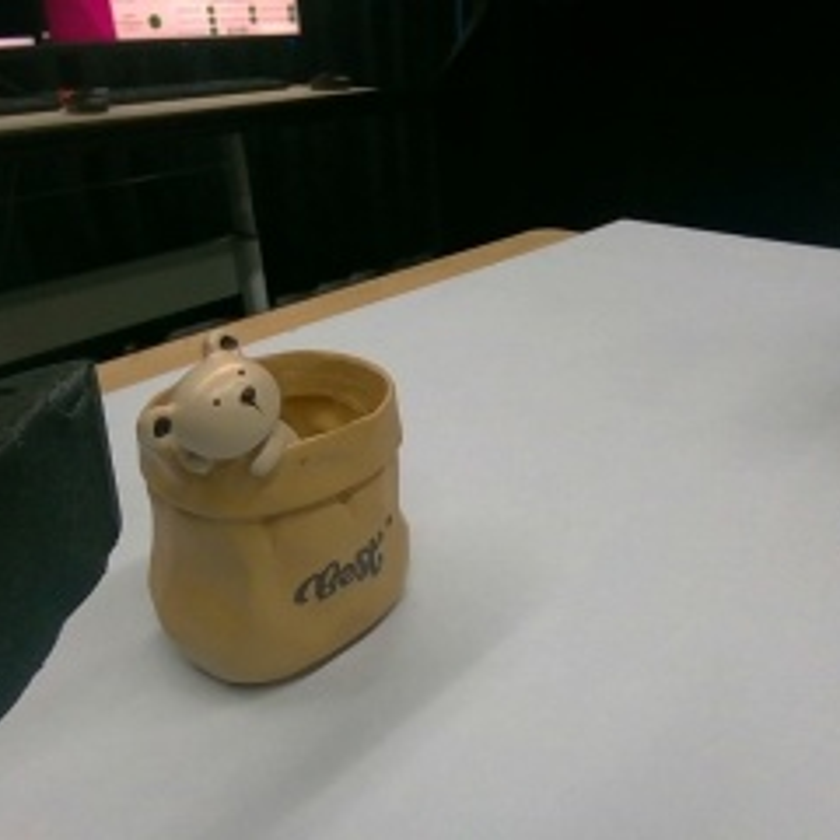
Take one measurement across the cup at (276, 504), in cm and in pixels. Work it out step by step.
Actual span ≈ 7.2 cm
Edges: (152, 513), (397, 497)
Span in the image = √((397 - 152)² + (513 - 497)²) = 246 px
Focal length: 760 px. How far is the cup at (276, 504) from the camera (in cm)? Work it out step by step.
Depth = focal length × actual span / span in the image = 760 × 7.2 / 246 = 22.2 cm
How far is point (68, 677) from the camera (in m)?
0.24
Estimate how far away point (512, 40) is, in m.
1.43
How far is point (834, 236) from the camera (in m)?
1.07
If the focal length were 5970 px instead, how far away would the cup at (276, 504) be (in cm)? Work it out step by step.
Depth = focal length × actual span / span in the image = 5970 × 7.2 / 246 = 174.7 cm
